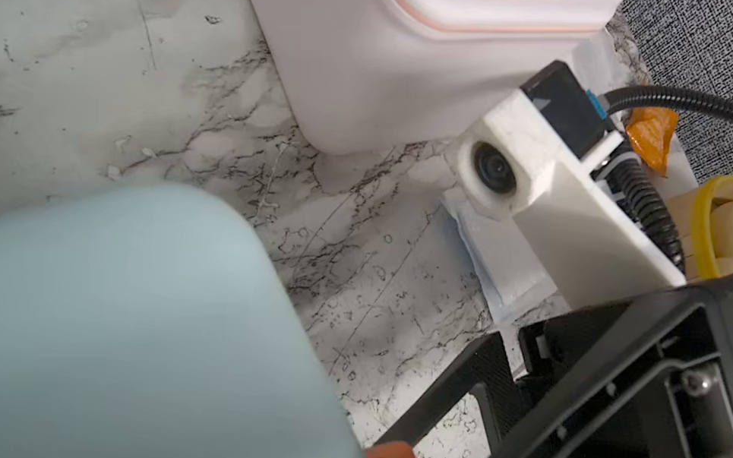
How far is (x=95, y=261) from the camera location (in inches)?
4.49

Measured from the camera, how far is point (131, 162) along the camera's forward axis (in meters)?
0.273

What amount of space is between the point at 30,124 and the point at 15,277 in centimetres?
18.1

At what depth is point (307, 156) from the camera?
313mm

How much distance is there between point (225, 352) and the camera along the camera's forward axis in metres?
0.119

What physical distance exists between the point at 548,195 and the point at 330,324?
0.161 metres

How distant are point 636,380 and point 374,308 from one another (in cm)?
19.9

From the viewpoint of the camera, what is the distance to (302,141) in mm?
315

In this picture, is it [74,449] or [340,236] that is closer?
[74,449]

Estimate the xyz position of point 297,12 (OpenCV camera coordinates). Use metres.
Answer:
(-0.031, -0.101, 0.276)

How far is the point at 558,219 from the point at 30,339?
0.447ft

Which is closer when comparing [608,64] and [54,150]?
[54,150]

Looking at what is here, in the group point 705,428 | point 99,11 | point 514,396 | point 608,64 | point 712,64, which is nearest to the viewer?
point 705,428

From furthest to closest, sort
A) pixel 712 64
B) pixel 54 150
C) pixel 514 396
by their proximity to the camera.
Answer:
pixel 712 64, pixel 54 150, pixel 514 396

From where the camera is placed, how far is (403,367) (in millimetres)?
296

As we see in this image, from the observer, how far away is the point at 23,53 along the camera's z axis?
271mm

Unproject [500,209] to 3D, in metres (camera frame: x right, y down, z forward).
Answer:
(0.047, -0.006, 0.171)

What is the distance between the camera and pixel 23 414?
0.341 feet

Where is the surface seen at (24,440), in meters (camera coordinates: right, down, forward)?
(-0.060, 0.036, 0.103)

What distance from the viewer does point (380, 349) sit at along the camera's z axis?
0.965 feet

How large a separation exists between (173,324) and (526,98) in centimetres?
11.4

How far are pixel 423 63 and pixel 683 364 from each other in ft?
0.575

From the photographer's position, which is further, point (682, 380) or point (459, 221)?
point (459, 221)
